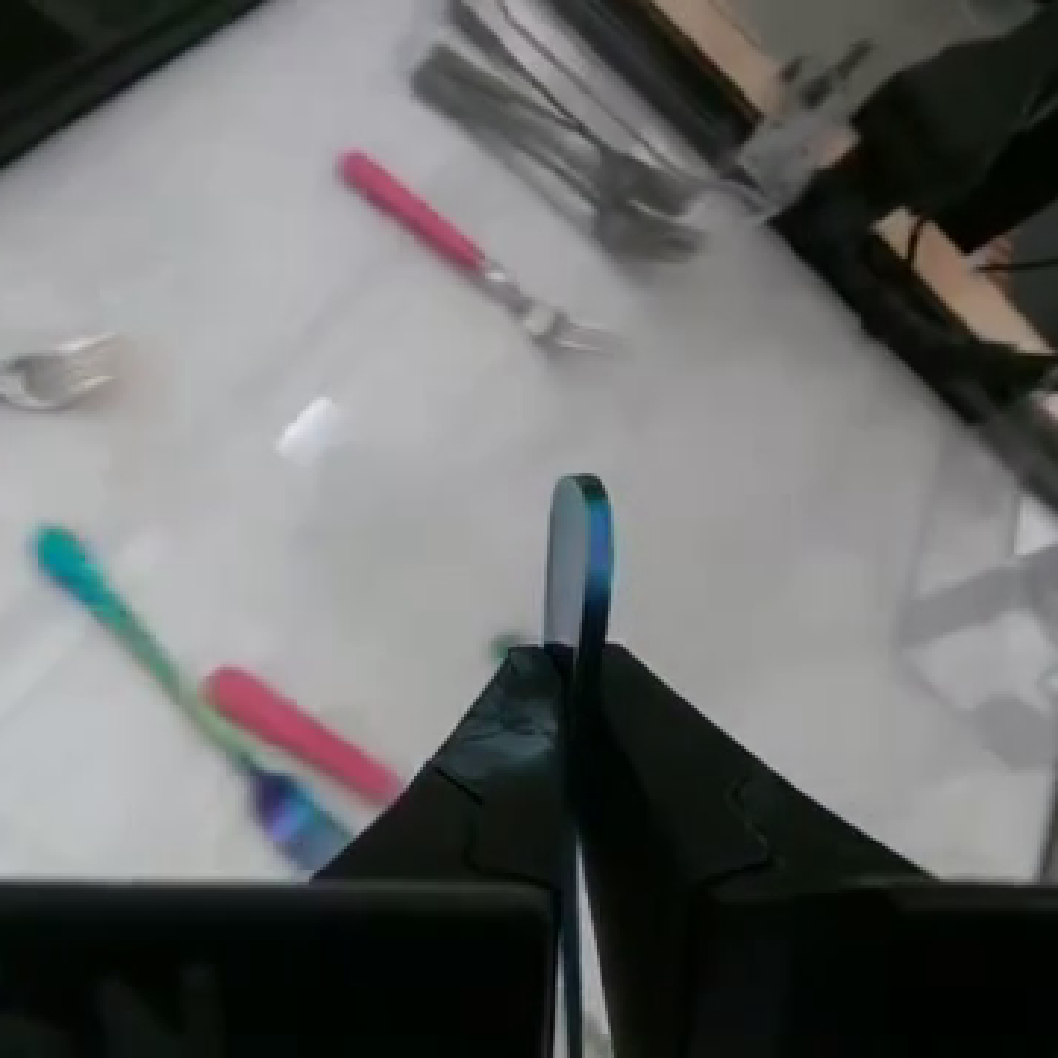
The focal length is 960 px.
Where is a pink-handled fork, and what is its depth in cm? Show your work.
Pixel: (556, 333)
Edge pixels: (339, 166), (592, 352)
Apparent span = sqrt((592 - 339)^2 + (352 - 166)^2) = 314 px
Real span: about 18.3 cm
Distance from the camera = focal length * real span / apparent span = 960 * 18.3 / 314 = 55.9 cm
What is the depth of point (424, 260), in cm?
54.7
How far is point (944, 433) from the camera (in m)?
0.728
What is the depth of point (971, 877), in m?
0.584
